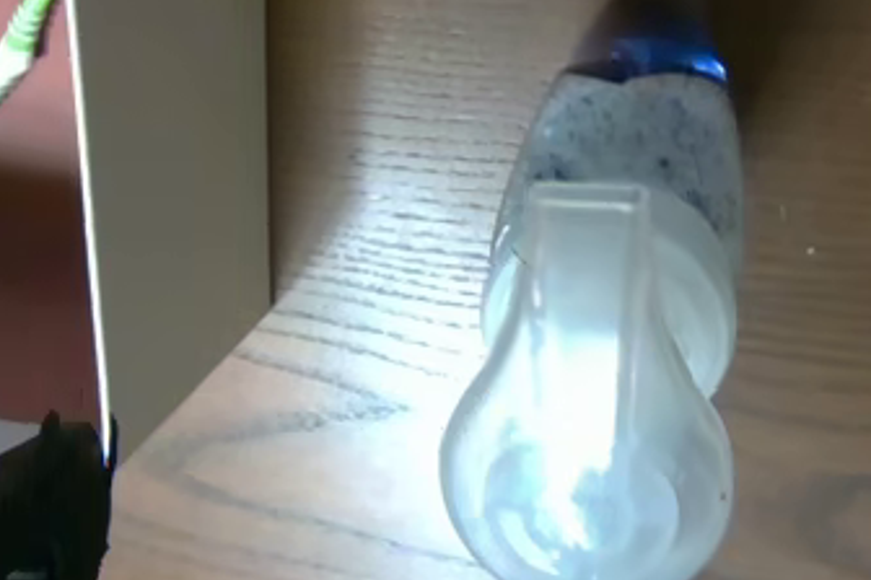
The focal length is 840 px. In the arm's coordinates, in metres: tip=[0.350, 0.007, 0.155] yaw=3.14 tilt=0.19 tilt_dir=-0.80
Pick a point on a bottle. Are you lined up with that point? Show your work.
Bottle: at (605, 376)
Going straight down, the gripper lands at: (517, 489)
Error right in the picture: about 0.010 m
Error up in the picture: about 0.015 m
Picture right, in the arm's axes = (cos(yaw), sin(yaw)) = (cos(3.14), sin(3.14)) = (-1.000, 0.002)
Picture up, in the arm's axes = (-sin(yaw), cos(yaw)) = (-0.002, -1.000)
Move = error right * picture right + error up * picture up = 0.010 * (-1.000, 0.002) + 0.015 * (-0.002, -1.000) = (-0.010, -0.015) m
New position = tip + move = (0.350, 0.007) + (-0.010, -0.015) = (0.340, -0.008) m
Distance to move = sqrt((-0.010)^2 + (-0.015)^2) = 0.018 m
Lined up (within 0.02 m)? 0.018 < 0.02, so yes
